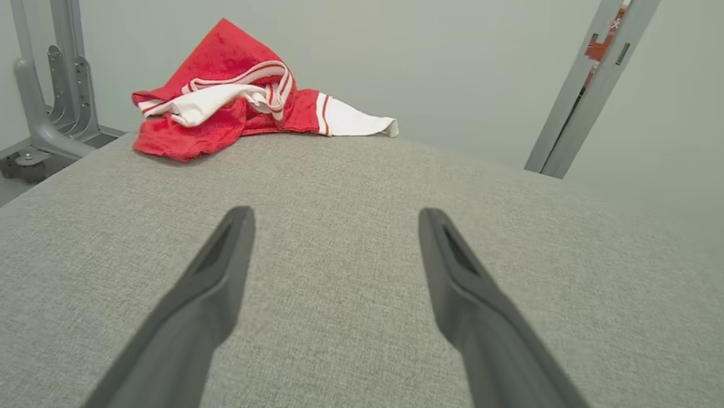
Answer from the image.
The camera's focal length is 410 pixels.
Operator: How far does the camera sit from the spot at pixel (649, 54)? Answer in a sentence.
Robot: Looking through the camera, the spot at pixel (649, 54) is about 26.2 inches away.
Operator: Compute the depth of the spot at pixel (87, 321) in camera coordinates. Answer in a sentence.
Robot: Relative to the camera, the spot at pixel (87, 321) sits at a depth of 8.1 inches.
Operator: What depth would a depth sensor at the camera report for the spot at pixel (499, 78)? Answer in a sentence.
Robot: The range from the camera to the spot at pixel (499, 78) is 28.4 inches.
Operator: How much distance lies between the spot at pixel (649, 54) and the spot at pixel (610, 58), point to point? Answer in a sentence.
Robot: The spot at pixel (649, 54) and the spot at pixel (610, 58) sit about 2.2 inches from each other.
Operator: What's the camera depth reading for the spot at pixel (380, 369)? Answer in a sentence.
Robot: From where the picture was taken, the spot at pixel (380, 369) is about 8.7 inches away.
Operator: Give the depth of the spot at pixel (610, 58) relative to the camera. Answer in a sentence.
Robot: Measured from the camera, the spot at pixel (610, 58) is 26.7 inches away.
